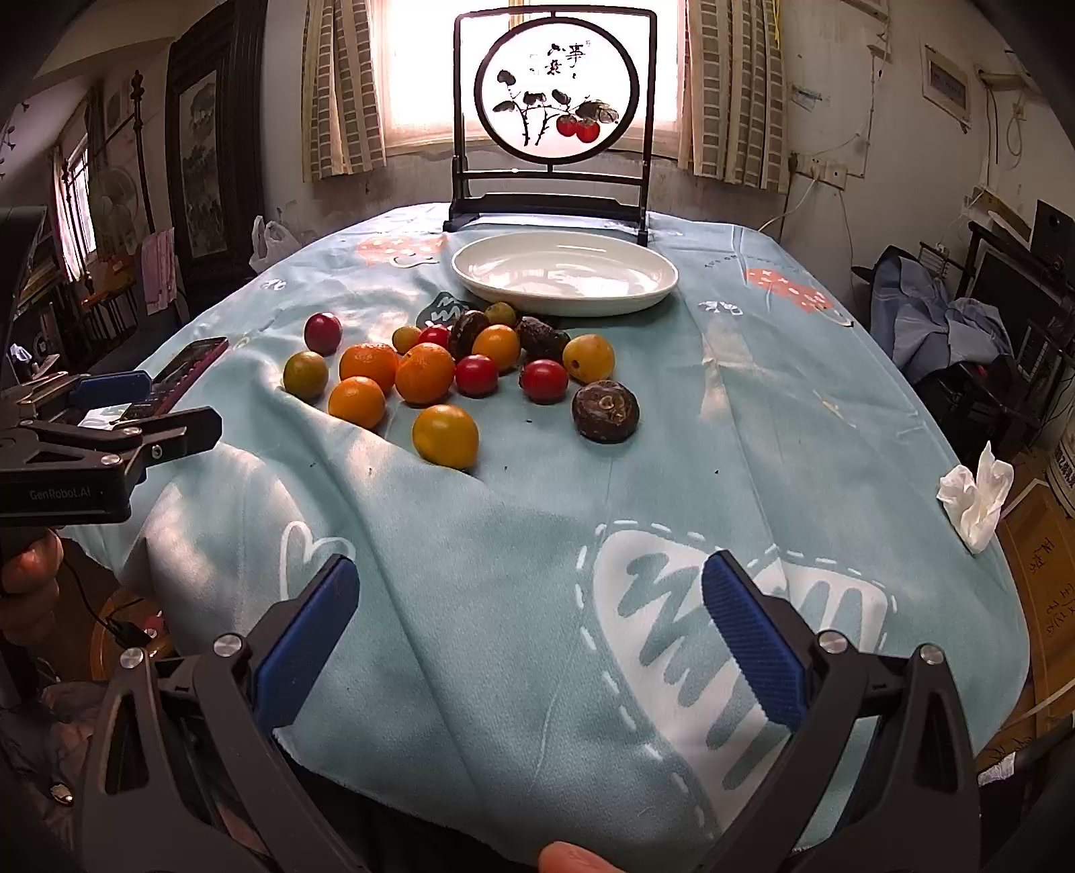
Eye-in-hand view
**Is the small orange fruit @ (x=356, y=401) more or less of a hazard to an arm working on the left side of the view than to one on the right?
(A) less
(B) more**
B

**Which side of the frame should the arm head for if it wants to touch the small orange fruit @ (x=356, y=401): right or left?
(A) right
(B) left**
B

